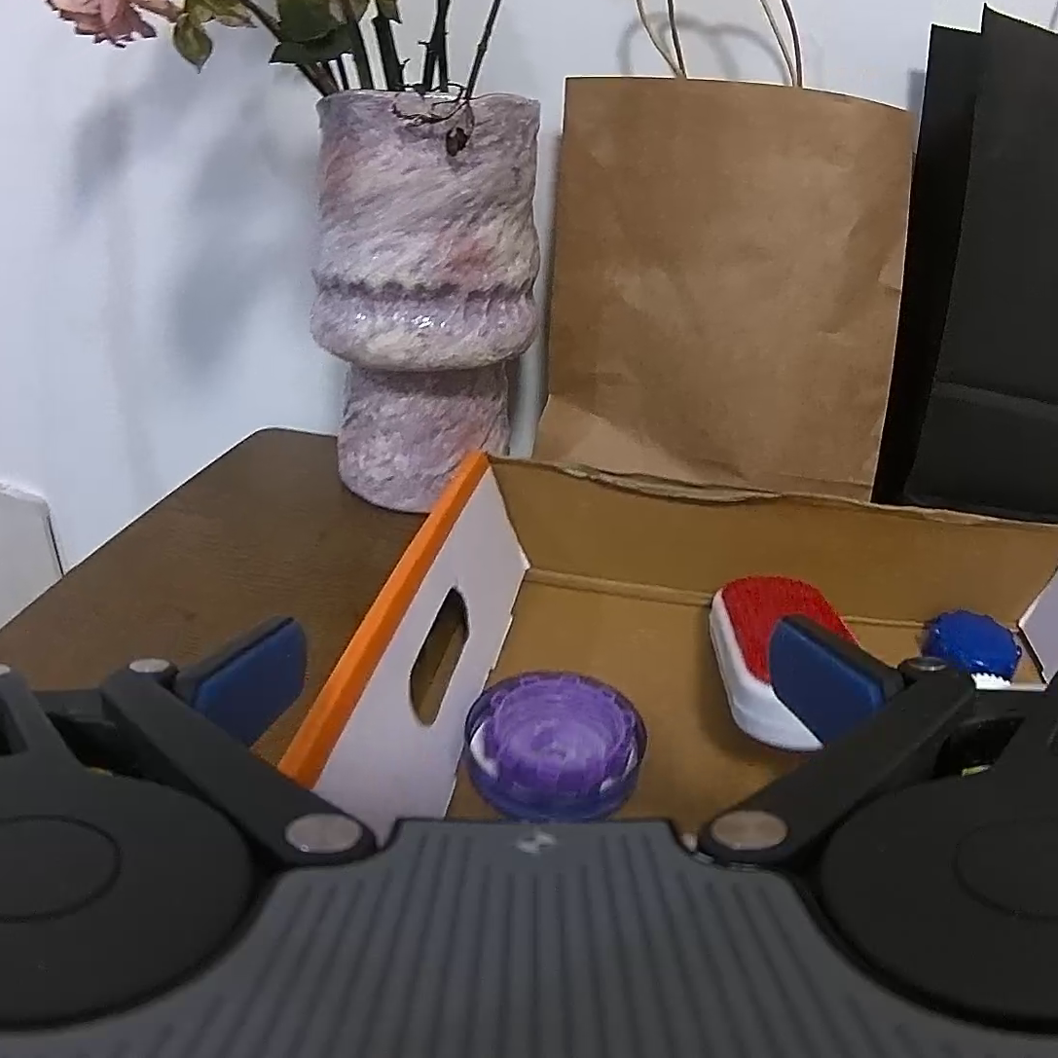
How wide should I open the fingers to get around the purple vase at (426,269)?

12.6 centimeters

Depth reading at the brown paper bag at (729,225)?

38.0 centimeters

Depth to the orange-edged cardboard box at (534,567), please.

37.1 centimeters

